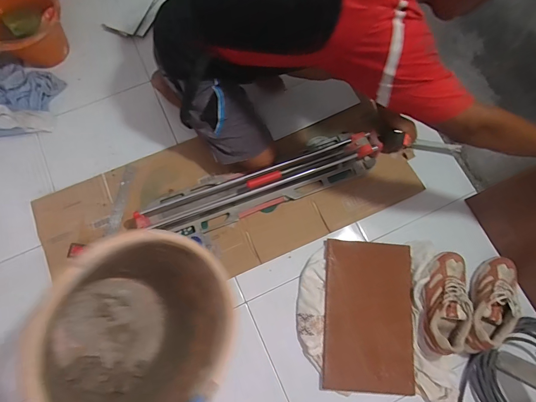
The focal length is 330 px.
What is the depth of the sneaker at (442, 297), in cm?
89.4
